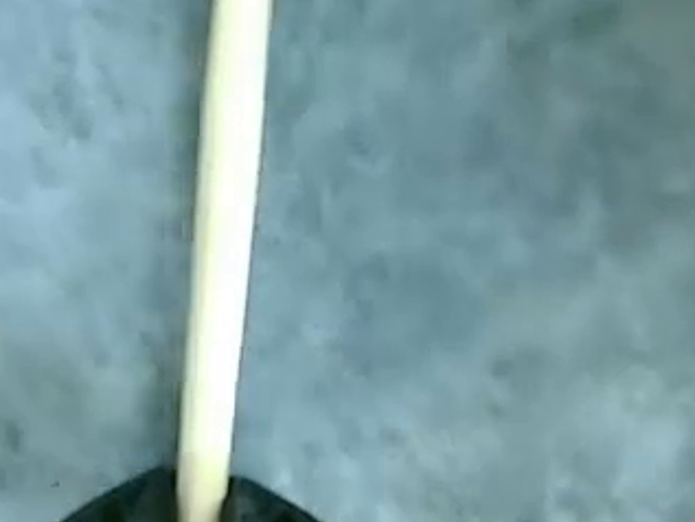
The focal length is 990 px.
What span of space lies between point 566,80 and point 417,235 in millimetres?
22

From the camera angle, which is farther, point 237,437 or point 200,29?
point 237,437

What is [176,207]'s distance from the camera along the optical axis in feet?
0.354

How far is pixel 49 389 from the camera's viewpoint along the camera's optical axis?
116 millimetres

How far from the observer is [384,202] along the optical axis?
10.9 cm

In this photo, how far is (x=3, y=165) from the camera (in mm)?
105

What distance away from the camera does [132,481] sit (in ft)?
0.388

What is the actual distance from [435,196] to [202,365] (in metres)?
0.033

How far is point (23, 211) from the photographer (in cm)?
10.7

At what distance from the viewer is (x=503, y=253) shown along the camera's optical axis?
0.112 m

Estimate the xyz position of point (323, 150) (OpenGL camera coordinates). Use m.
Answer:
(-0.003, 0.012, -0.106)

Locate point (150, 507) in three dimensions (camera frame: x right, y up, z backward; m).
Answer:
(-0.023, -0.028, -0.111)

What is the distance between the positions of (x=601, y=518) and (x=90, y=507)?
6.4cm

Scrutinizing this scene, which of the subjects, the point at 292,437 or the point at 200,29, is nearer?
the point at 200,29

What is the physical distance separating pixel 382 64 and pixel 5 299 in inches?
1.97

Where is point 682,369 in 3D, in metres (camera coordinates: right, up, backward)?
(0.039, -0.013, -0.119)

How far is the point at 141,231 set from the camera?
0.109 m

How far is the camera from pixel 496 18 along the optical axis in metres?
0.101
